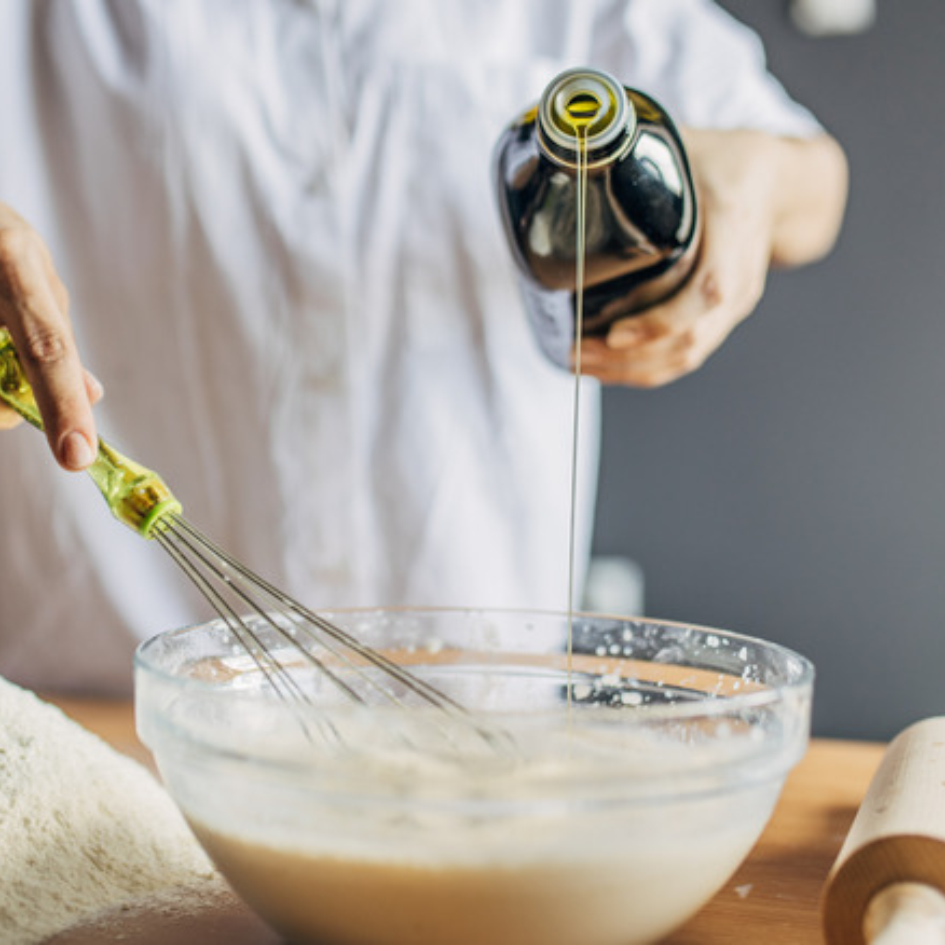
i need the depth for the dark glass bottle
[A] 443 mm
[B] 785 mm
[C] 1390 mm
=> B
camera to the point at (719, 667) longer than camera to the point at (583, 812)?
[A] No
[B] Yes
=> B
Compute the depth of the point at (305, 337) in camera coordinates.
[A] 2192 mm
[B] 1085 mm
=> B
In this picture, how far from the camera is the point at (167, 1)?
[A] 1503 mm
[B] 1067 mm
=> B
how far is the point at (583, 812) from the dark glass bottle seen at (613, 210) in real life
[A] 884 mm
[B] 1419 mm
[C] 551 mm
[D] 343 mm
=> D
Estimate how far the point at (305, 337) lies from the point at (719, 667) in the physical scene.
[A] 490 mm
[B] 259 mm
=> A
